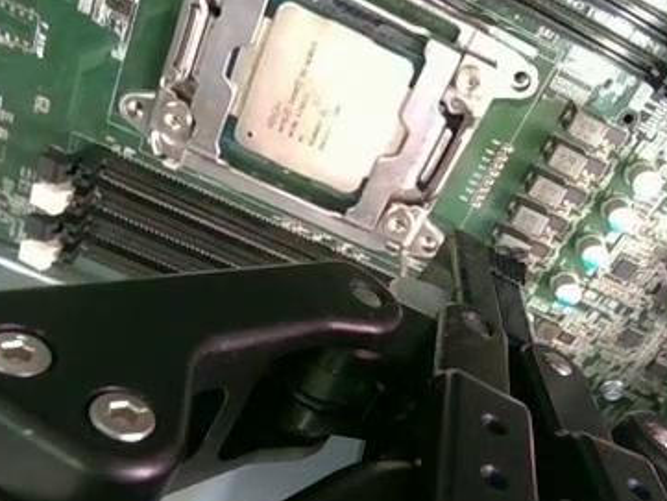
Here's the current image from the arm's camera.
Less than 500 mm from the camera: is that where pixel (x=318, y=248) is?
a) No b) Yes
b
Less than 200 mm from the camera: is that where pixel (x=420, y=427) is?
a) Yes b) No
a
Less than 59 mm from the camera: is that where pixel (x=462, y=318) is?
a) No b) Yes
a
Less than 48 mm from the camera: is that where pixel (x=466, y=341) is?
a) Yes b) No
b
